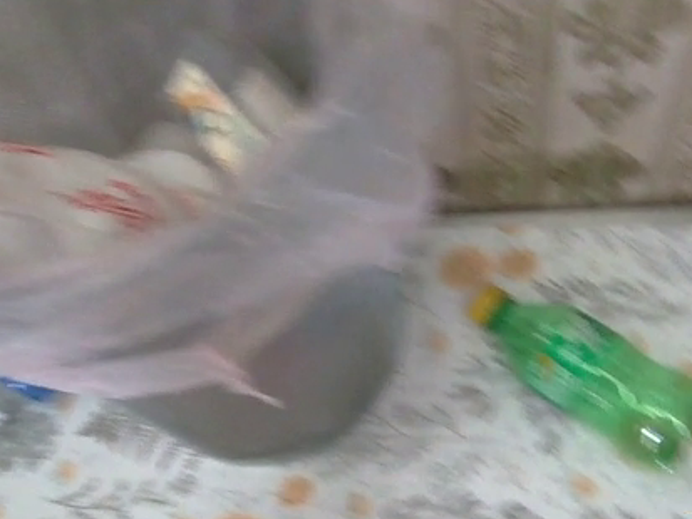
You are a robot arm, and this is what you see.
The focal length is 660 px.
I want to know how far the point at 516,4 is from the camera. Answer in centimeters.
The distance from the camera to the point at 516,4 is 39.8 centimeters.
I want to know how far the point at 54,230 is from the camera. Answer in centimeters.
The distance from the camera to the point at 54,230 is 23.5 centimeters.
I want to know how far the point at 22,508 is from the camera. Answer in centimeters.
The distance from the camera to the point at 22,508 is 47.3 centimeters.
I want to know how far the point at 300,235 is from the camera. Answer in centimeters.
The distance from the camera to the point at 300,235 is 21.9 centimeters.
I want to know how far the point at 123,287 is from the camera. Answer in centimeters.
The distance from the camera to the point at 123,287 is 21.4 centimeters.
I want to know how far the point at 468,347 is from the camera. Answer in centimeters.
The distance from the camera to the point at 468,347 is 47.6 centimeters.
